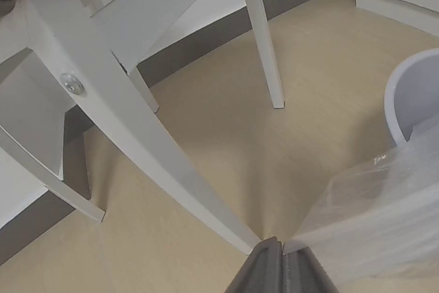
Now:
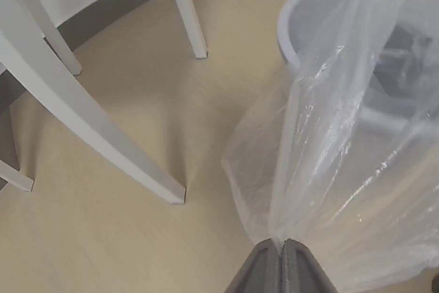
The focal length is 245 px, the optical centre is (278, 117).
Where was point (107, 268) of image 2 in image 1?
out of view
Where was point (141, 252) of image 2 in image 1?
out of view
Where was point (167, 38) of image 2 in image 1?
[244, 85]
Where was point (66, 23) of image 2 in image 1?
[145, 61]
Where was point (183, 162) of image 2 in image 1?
[261, 214]
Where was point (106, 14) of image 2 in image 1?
[184, 55]
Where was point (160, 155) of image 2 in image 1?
[238, 205]
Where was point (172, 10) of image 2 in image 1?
[250, 57]
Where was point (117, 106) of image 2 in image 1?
[194, 149]
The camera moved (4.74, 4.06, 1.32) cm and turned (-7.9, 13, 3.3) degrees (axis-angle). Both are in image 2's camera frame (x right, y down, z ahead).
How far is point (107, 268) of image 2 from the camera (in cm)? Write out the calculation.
In image 1: out of view, so can't triangulate
Estimated depth ≈ 30.4 cm
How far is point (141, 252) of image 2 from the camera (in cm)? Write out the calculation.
In image 1: out of view, so can't triangulate
Estimated depth ≈ 32.3 cm
